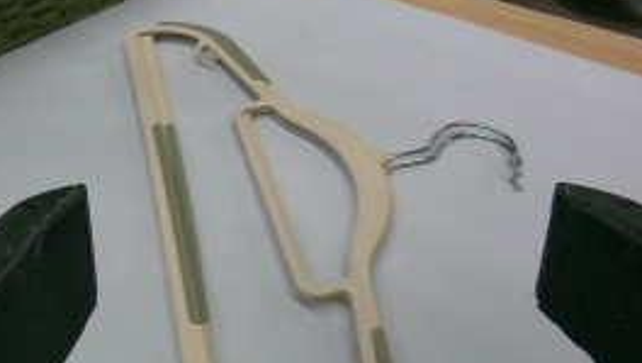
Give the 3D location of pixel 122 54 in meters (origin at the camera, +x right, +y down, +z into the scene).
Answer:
(-0.157, -0.100, 0.402)

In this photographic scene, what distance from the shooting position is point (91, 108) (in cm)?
35.1

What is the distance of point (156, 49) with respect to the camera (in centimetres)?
40.7

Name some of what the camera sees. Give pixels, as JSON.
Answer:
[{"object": "flat hanger", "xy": [351, 186]}]

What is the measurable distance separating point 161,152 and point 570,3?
1822mm

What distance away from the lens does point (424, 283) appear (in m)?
0.257

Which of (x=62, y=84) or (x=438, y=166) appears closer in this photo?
(x=438, y=166)

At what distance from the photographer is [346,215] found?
287 mm

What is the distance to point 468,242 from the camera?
0.275 meters

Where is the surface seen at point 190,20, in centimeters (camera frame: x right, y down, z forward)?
(-11.2, -13.8, 44.3)

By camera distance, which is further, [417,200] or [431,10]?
[431,10]

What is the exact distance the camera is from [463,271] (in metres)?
0.262

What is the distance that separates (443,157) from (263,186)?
109 millimetres

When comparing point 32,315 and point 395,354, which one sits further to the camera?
point 395,354

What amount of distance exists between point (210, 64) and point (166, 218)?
157 millimetres

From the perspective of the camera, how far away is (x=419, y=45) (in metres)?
0.415

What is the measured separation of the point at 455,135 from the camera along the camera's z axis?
0.336m

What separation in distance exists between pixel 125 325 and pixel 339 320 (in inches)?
3.83
